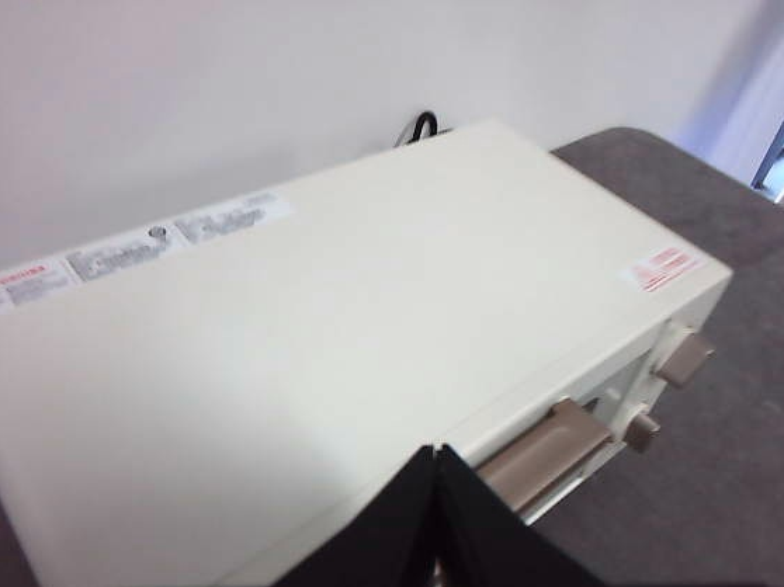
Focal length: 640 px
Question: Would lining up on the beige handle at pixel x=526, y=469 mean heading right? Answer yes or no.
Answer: yes

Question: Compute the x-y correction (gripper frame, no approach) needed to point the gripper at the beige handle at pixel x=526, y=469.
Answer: right: 38mm; down: 77mm

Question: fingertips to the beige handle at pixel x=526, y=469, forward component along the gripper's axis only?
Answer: about 131mm

